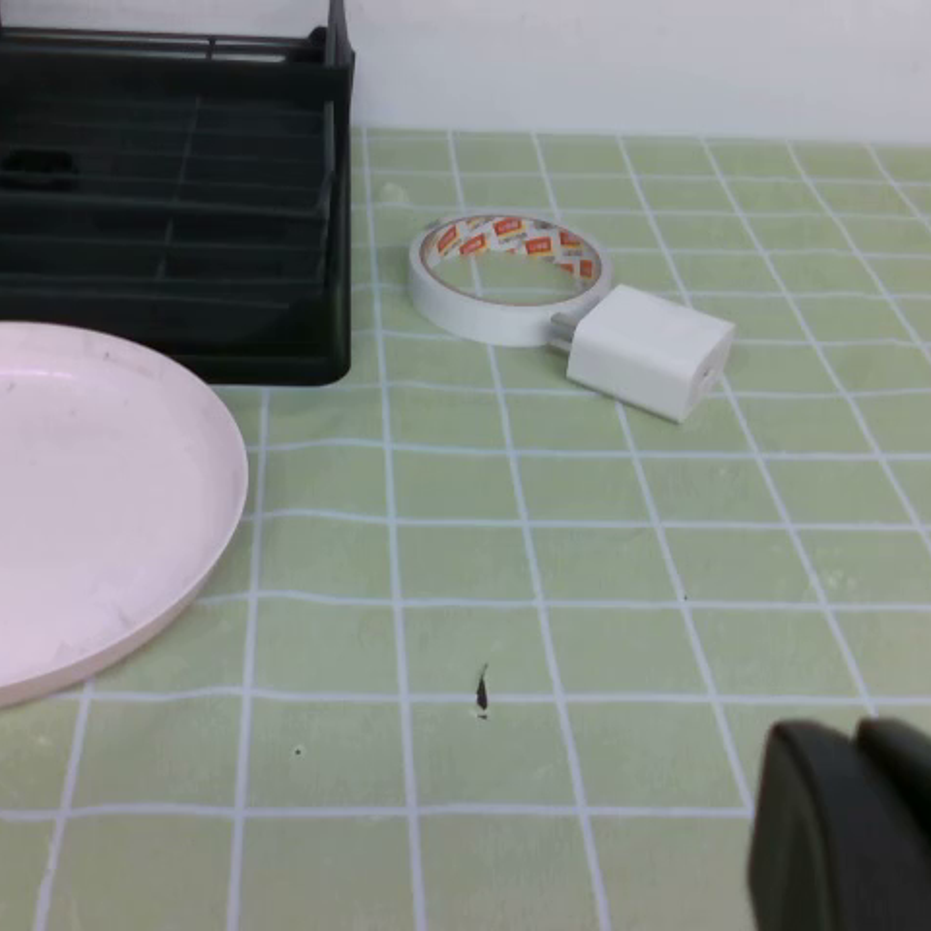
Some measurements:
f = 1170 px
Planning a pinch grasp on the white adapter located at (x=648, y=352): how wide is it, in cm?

Just about 5 cm.

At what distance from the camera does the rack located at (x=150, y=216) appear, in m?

Around 0.51 m.

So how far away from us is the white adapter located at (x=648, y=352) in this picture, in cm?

46 cm or so.

